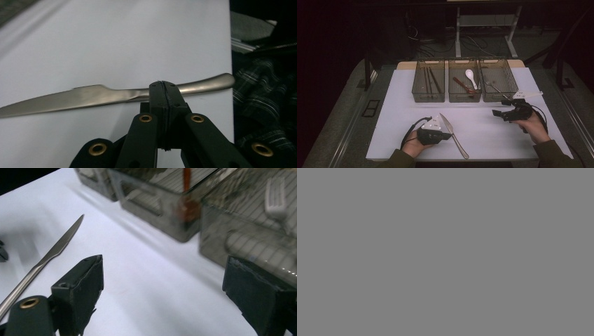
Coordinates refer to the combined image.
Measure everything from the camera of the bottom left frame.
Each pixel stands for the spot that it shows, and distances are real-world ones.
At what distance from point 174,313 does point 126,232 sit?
0.142 metres

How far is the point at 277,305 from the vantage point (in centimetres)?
6.2

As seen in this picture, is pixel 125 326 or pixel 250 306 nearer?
pixel 250 306

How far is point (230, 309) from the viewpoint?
0.155 metres

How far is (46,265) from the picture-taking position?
0.239 meters

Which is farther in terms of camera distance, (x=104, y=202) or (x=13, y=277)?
(x=104, y=202)

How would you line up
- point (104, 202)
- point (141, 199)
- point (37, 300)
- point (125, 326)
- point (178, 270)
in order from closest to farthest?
point (37, 300)
point (125, 326)
point (178, 270)
point (141, 199)
point (104, 202)

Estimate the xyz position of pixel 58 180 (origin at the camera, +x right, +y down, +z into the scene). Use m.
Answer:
(-0.248, -0.195, 0.437)

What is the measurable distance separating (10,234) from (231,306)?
0.398 meters

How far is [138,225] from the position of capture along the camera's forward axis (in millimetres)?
258

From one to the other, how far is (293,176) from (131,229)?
0.912 ft

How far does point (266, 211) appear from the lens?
22.7 centimetres

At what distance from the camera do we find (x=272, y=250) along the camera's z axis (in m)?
0.125

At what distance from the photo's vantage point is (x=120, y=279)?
20.0 centimetres

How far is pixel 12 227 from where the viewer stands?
12.94 inches

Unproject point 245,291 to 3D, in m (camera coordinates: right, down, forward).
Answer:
(0.047, 0.019, 0.078)

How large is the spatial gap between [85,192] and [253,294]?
0.380 m

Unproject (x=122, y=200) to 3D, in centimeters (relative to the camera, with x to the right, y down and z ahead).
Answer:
(-4.3, -8.7, 26.9)

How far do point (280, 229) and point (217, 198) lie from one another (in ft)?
0.342

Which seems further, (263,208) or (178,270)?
(263,208)

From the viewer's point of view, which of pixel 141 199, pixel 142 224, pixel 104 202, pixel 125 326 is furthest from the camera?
pixel 104 202

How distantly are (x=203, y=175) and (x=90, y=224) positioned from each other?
23.8 centimetres

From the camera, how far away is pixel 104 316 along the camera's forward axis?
17.4 cm
